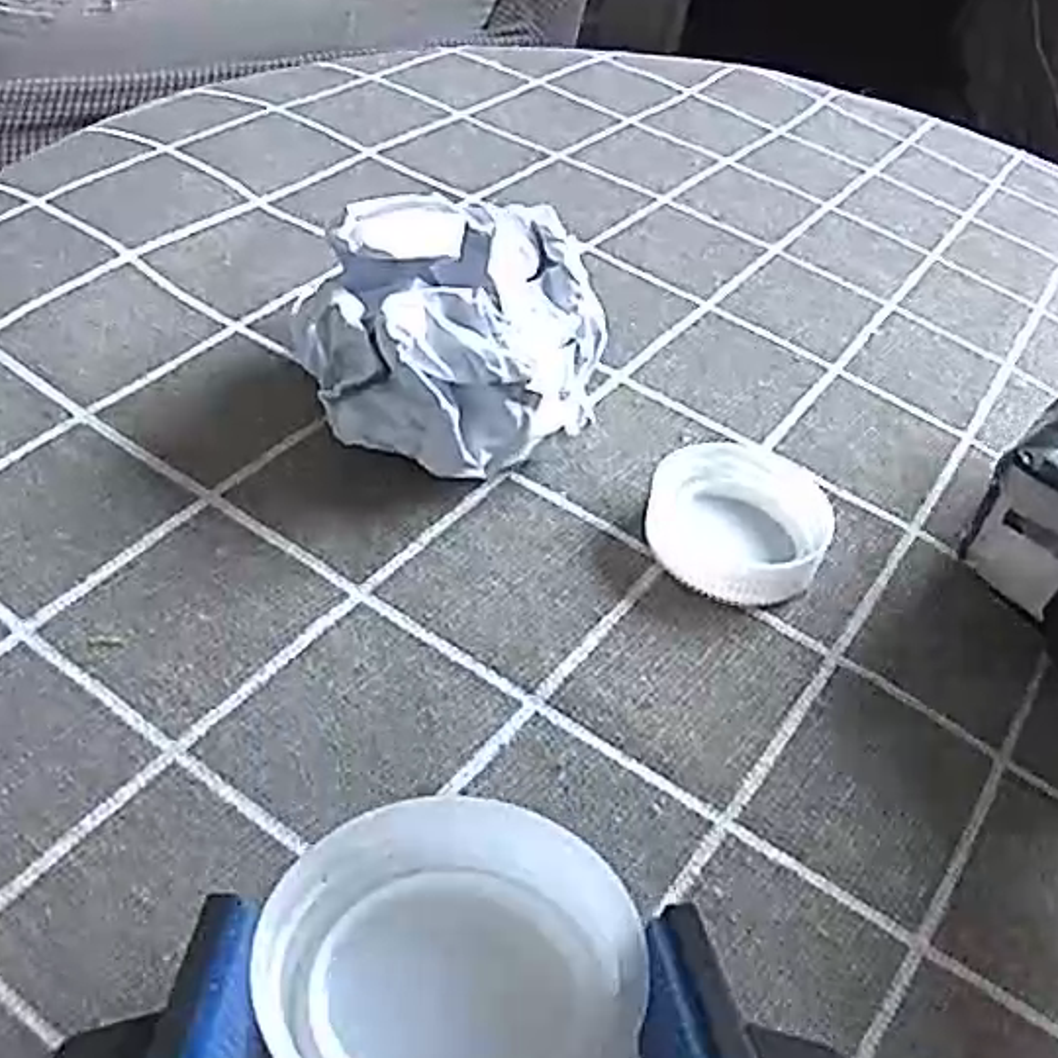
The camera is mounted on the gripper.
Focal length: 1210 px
- how far and which way, in camera directions (left/right, up/down, forward/back), is the grey checked cloth seen at x=67, y=586 from the crumpled white paper ball seen at x=453, y=336?
- Left by 5.9 cm, down by 3.8 cm, back by 0.3 cm
- For the white plastic lid to end up at the grey checked cloth seen at x=67, y=586, does it shift right or left?
- Left
- To bring the crumpled white paper ball over to the white plastic lid, does the robot need to move it down or up in the image?
- Down
- I'm curious, is the crumpled white paper ball wider than 6.7 cm?
- No
